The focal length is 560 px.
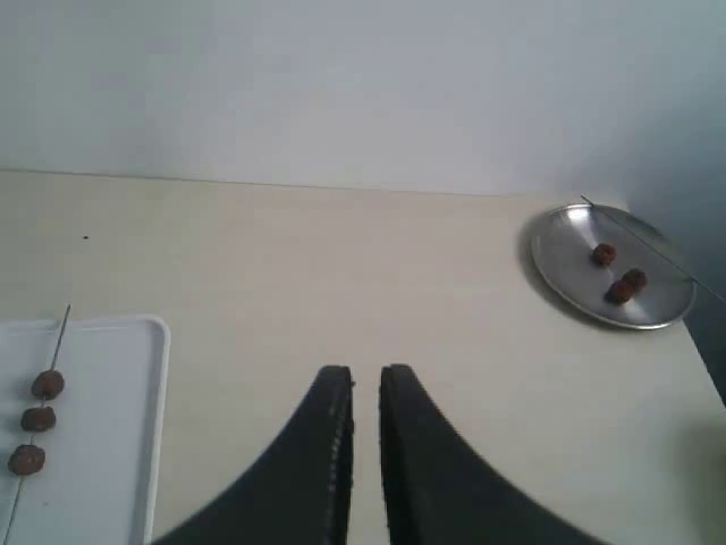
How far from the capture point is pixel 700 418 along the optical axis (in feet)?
1.977

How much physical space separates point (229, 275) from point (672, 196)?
63.0cm

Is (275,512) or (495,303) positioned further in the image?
(495,303)

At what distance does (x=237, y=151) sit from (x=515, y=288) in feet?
1.285

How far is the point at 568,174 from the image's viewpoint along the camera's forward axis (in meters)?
0.768

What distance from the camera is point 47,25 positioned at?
58.4 centimetres

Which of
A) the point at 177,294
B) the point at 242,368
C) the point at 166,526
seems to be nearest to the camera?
the point at 166,526

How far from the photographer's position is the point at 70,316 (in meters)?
0.597

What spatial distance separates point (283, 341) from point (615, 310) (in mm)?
403

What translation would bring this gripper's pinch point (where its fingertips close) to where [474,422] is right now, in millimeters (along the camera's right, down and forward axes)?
(113, 140, 448)

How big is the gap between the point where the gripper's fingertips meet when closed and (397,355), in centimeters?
49.6

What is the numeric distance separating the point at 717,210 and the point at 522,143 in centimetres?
35.0

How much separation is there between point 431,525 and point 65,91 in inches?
28.00

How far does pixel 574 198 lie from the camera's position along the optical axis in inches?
31.78

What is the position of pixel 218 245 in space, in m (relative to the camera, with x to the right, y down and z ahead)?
(-0.174, -0.006, 0.681)

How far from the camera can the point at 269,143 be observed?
711 mm

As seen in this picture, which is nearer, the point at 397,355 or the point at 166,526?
the point at 166,526

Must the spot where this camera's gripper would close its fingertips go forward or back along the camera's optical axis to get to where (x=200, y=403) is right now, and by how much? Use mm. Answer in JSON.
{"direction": "forward", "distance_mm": 429}

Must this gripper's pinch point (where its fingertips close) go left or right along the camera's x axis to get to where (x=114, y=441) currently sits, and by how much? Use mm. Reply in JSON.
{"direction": "left", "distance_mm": 228}

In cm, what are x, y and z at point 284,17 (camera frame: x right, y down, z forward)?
(-7.9, -24.1, 58.2)

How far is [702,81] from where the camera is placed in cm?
65.9

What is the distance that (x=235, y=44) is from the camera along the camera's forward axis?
60.5 centimetres

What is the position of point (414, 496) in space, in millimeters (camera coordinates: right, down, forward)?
(7, 31, 71)

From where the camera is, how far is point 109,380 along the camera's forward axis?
0.553 metres

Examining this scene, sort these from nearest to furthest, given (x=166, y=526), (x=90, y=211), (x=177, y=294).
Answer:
1. (x=166, y=526)
2. (x=177, y=294)
3. (x=90, y=211)

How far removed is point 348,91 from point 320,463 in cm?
61.4

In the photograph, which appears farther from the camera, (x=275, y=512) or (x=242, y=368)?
(x=242, y=368)
